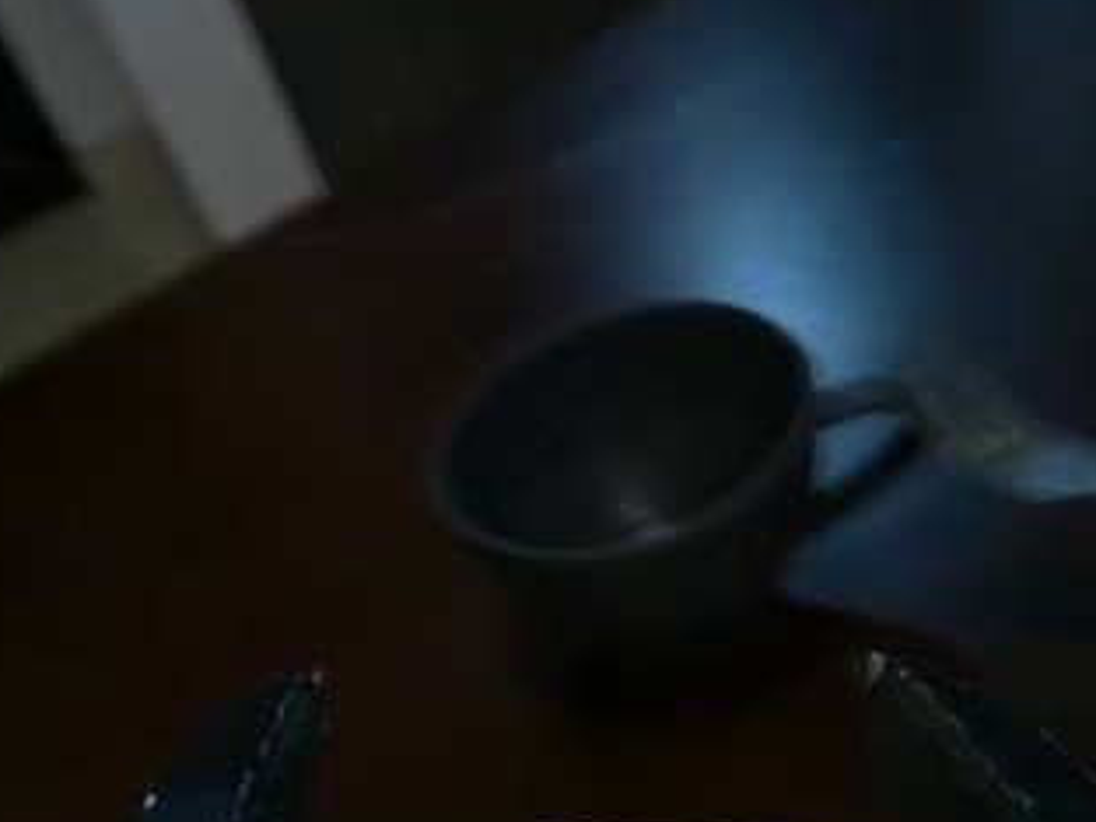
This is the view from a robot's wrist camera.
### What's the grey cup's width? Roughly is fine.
4 inches.

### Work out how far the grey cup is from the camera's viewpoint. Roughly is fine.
15 inches.

